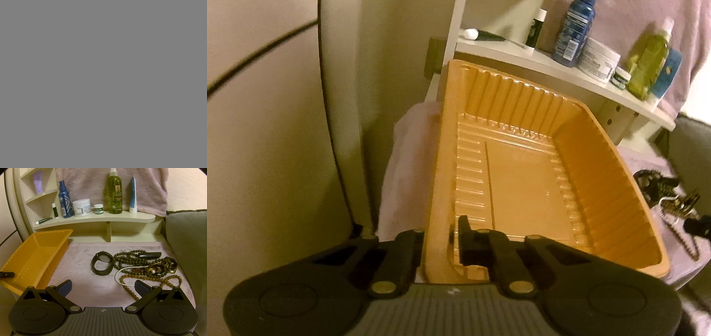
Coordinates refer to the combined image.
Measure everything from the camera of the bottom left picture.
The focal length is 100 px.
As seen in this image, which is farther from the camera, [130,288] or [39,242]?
[39,242]

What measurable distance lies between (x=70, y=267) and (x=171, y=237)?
1.135 ft

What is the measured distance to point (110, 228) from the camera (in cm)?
30.8

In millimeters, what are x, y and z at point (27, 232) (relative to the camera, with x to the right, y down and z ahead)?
(-440, -149, 430)

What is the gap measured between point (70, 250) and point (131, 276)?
0.221 metres

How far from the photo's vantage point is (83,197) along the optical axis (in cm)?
30.5

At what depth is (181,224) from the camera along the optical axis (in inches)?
8.28

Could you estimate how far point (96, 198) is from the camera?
308 mm

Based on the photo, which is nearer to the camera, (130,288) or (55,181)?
(130,288)

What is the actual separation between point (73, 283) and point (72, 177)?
359 mm

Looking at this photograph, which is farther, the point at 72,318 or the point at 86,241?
the point at 86,241

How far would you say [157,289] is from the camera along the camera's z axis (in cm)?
7.7

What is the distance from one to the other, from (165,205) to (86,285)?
0.385 metres

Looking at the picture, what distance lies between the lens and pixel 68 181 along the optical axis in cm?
26.1

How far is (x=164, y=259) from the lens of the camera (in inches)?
7.53

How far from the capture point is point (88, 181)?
0.261 meters

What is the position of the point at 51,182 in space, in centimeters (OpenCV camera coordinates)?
(-21.4, -31.3, 27.1)
